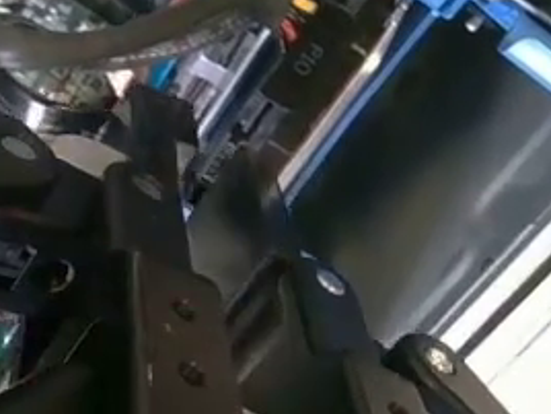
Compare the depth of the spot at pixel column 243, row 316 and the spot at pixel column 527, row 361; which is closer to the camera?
It's the spot at pixel column 243, row 316.
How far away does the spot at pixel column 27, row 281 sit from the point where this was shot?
It's roughly 10.8 cm from the lens.
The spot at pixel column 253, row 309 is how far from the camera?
12.0 cm or so.
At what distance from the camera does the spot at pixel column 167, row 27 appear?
Close to 15.9 cm.
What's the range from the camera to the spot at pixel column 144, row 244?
Somewhere near 10.5 cm.
